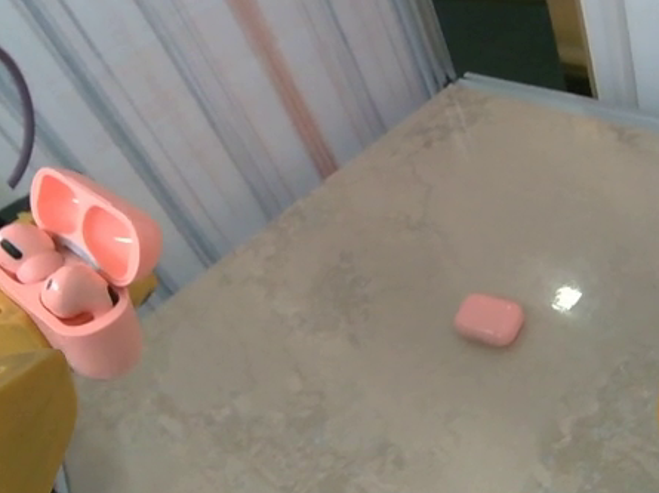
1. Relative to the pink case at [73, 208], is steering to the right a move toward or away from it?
away from
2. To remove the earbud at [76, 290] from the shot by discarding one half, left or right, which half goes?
left
